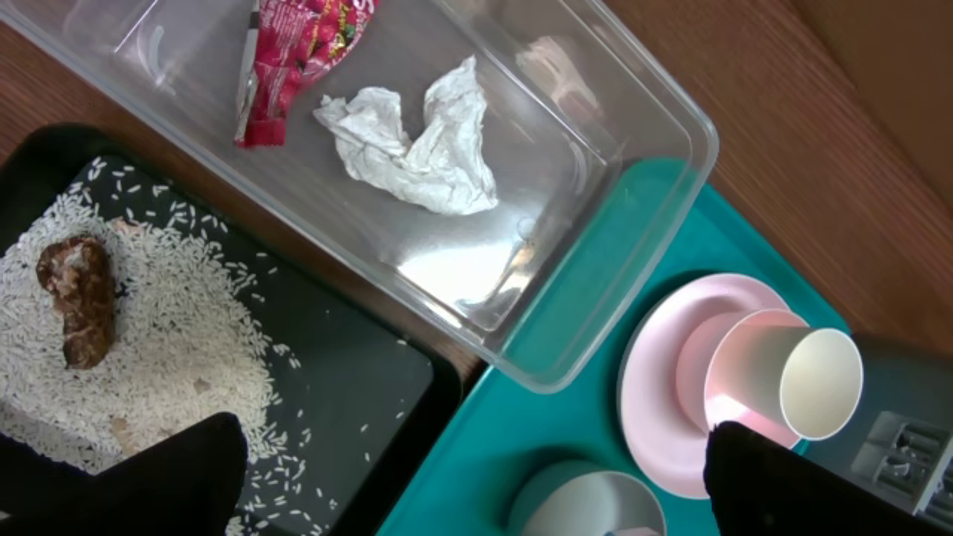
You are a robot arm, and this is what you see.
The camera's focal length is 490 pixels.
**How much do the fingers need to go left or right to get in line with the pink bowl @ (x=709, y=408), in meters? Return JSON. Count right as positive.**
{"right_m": 0.173}

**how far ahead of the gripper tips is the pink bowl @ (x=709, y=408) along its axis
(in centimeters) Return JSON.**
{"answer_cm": 20.7}

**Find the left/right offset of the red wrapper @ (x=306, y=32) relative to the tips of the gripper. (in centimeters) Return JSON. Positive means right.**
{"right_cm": -9.9}

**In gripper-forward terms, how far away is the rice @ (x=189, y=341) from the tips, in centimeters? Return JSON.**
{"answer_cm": 17.2}

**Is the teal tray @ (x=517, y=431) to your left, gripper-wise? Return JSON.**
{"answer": false}

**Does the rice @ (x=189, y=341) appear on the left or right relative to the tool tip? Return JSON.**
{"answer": "left"}

